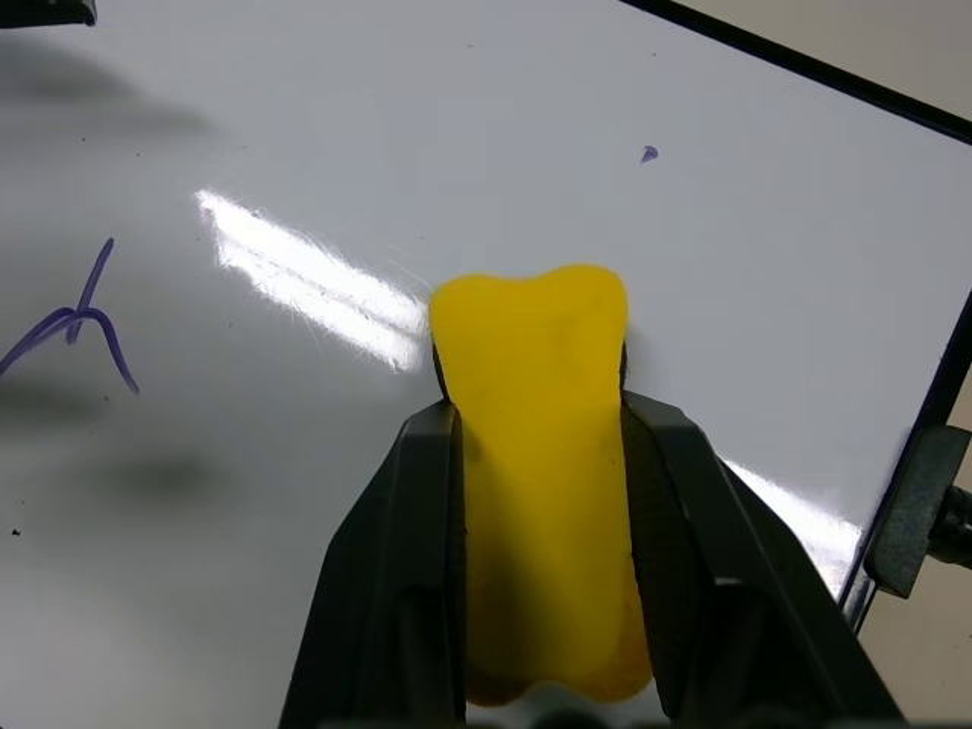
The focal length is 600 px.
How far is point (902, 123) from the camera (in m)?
0.133
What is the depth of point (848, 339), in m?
0.120
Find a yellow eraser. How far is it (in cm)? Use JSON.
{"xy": [527, 348], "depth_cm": 10.1}
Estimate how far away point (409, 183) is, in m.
0.129
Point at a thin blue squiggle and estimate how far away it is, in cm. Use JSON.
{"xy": [66, 318], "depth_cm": 12.0}
